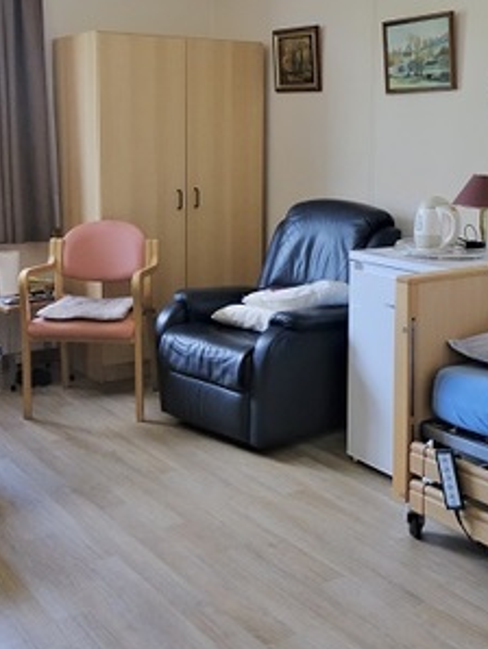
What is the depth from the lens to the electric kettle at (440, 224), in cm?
340.1
